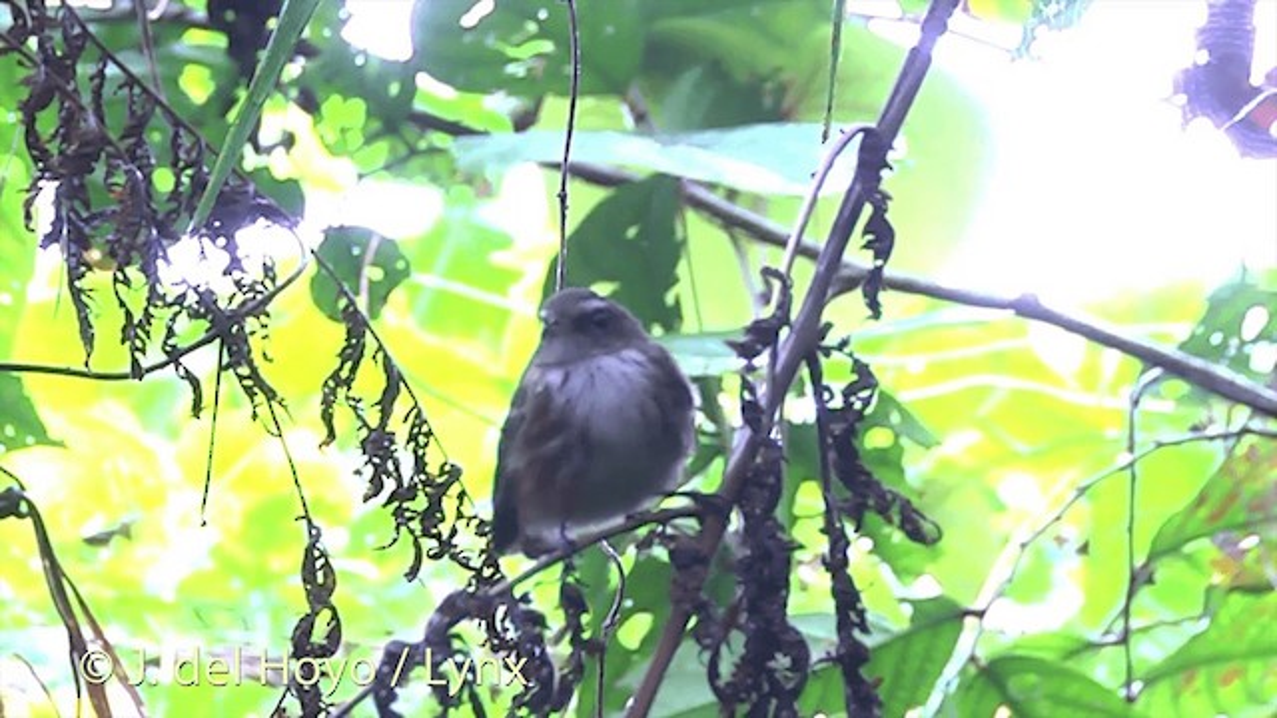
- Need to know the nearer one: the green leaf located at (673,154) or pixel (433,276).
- Between the green leaf located at (673,154) and pixel (433,276), the one that comes first in depth is the green leaf located at (673,154).
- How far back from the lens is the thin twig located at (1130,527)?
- The thin twig located at (1130,527) is at a depth of 33.3 in.
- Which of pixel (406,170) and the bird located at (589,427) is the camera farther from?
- Of pixel (406,170) and the bird located at (589,427), the camera is farther from pixel (406,170).
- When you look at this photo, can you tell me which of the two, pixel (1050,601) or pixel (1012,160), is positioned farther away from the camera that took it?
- Of pixel (1050,601) and pixel (1012,160), the one with the larger depth is pixel (1050,601).
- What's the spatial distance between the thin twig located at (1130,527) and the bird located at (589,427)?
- The bird located at (589,427) lies at a distance from the thin twig located at (1130,527) of about 7.9 in.
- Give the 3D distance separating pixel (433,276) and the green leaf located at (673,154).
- From pixel (433,276) to the green leaf located at (673,154) it is 10.6 in.
